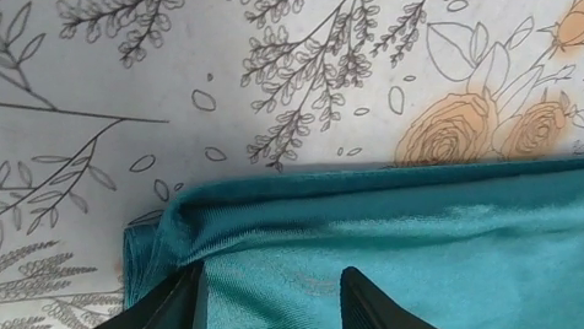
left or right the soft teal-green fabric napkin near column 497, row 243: right
